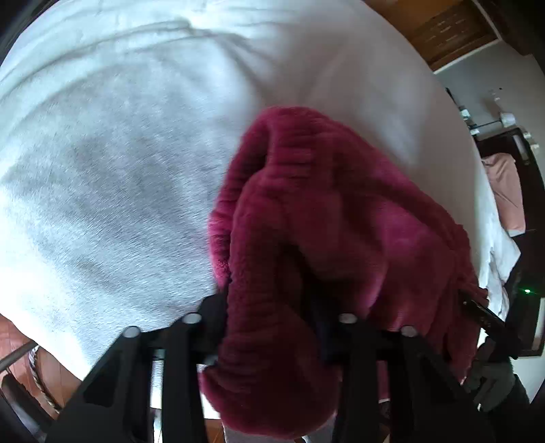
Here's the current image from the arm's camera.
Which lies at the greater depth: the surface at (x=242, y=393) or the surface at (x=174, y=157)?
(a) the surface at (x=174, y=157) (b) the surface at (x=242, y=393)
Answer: a
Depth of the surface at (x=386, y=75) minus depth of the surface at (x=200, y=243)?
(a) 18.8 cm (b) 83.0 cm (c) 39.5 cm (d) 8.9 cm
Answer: d
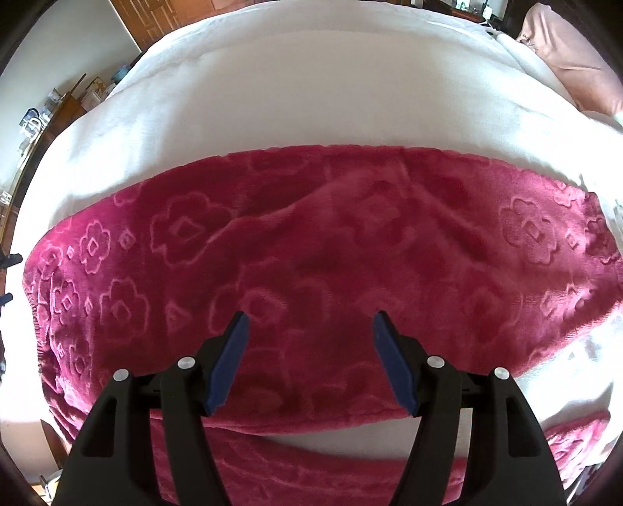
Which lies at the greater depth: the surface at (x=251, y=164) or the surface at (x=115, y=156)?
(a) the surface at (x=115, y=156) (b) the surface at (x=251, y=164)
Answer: a
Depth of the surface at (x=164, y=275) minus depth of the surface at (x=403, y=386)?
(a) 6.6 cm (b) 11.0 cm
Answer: b
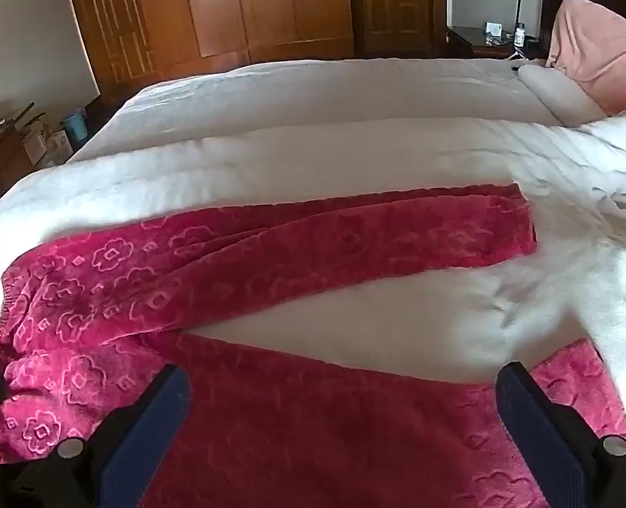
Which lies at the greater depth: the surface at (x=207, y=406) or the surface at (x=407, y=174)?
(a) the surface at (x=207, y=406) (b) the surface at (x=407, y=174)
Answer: b
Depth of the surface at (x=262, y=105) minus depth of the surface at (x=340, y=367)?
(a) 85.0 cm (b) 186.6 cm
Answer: a
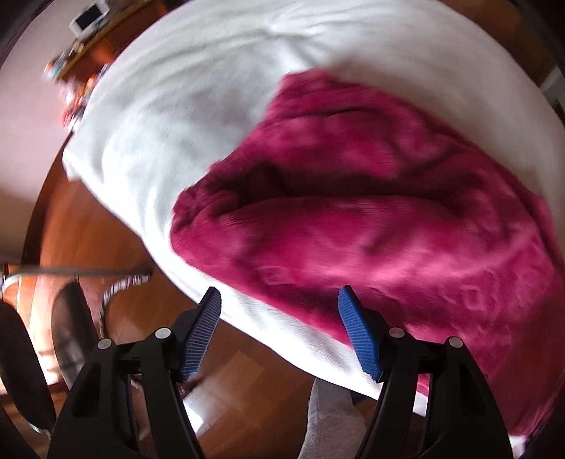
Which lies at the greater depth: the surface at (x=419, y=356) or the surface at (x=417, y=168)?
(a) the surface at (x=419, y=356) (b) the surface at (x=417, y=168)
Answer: b
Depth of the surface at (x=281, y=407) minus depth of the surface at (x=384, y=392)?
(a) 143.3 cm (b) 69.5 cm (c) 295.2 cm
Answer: b
